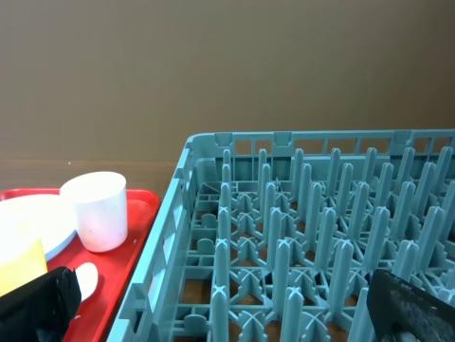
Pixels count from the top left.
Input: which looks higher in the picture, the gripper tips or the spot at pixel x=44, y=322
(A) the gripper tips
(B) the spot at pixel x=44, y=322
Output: (A) the gripper tips
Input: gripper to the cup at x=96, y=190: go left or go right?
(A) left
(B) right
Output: (A) left
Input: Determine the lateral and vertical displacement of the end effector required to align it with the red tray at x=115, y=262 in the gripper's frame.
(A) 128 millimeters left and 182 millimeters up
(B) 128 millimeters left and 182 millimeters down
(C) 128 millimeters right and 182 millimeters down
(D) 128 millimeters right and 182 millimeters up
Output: (B) 128 millimeters left and 182 millimeters down
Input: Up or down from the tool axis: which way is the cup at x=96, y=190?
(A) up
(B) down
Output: (B) down
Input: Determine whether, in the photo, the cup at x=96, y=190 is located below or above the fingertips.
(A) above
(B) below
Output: (A) above
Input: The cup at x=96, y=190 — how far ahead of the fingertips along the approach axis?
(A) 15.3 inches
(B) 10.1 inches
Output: (B) 10.1 inches
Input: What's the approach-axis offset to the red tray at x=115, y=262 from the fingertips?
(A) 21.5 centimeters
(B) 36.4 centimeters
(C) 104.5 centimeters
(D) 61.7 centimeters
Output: (A) 21.5 centimeters
